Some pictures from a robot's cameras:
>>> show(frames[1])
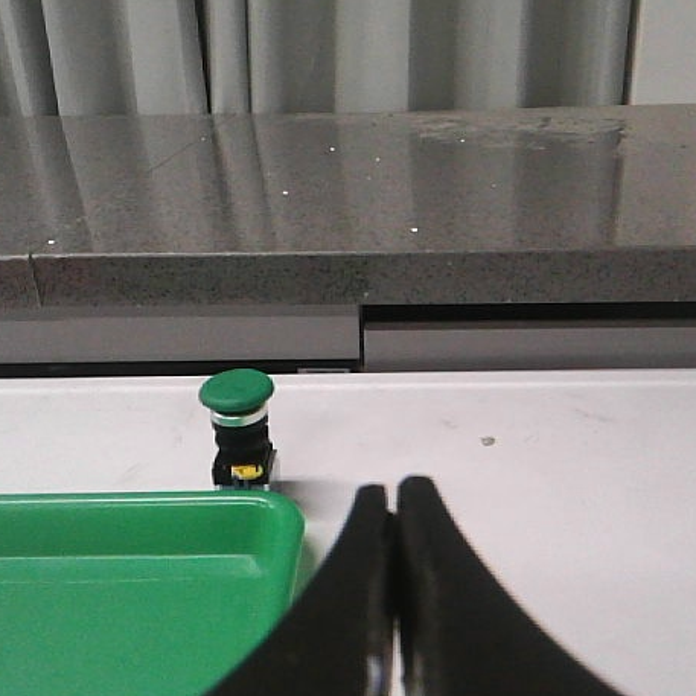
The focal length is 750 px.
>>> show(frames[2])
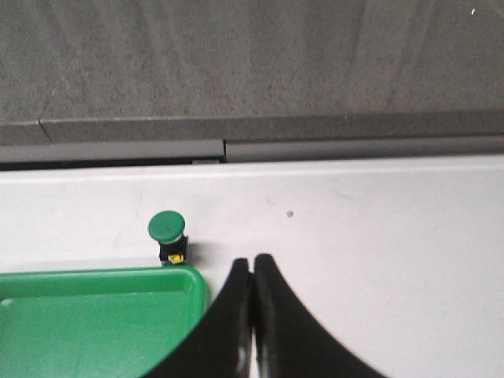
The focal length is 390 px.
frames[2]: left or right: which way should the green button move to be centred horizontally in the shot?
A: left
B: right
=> B
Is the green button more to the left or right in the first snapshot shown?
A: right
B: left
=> B
